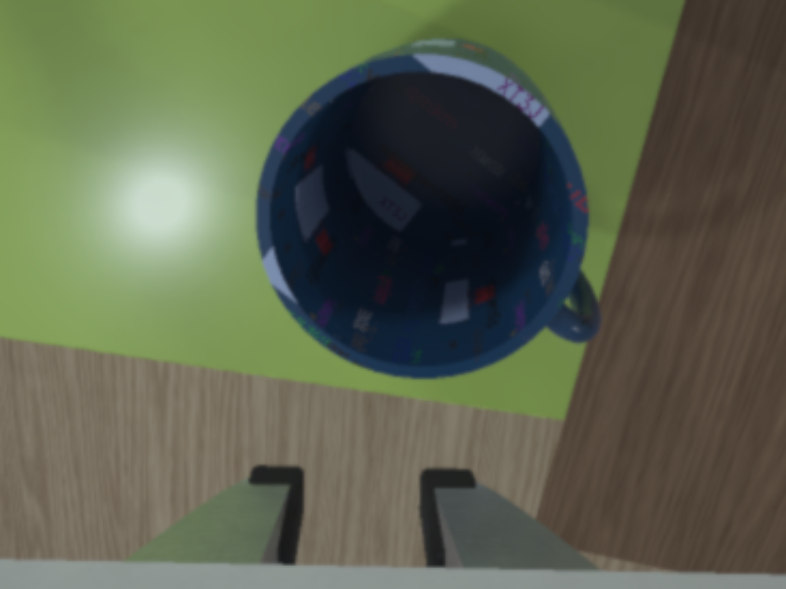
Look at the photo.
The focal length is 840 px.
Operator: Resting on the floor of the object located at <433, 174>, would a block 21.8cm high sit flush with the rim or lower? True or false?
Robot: False.
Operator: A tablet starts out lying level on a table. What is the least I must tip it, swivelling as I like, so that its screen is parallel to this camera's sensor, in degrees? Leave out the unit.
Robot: 22
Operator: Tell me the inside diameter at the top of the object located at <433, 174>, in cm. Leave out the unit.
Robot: 9.1
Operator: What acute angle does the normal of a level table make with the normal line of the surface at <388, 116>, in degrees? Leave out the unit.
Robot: 0
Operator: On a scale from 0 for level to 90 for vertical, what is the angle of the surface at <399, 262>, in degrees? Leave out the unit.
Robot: 87
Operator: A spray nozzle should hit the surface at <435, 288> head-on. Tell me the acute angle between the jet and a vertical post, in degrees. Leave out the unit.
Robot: 87
